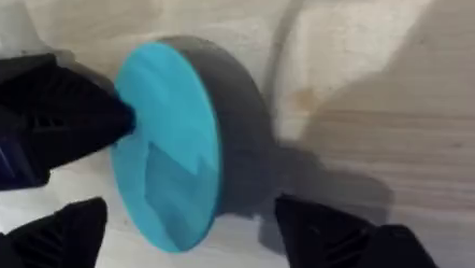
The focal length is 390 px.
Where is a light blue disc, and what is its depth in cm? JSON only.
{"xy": [167, 156], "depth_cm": 21.8}
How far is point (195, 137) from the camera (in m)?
0.19
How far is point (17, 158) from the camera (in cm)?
20.0
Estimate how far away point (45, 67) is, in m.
0.25
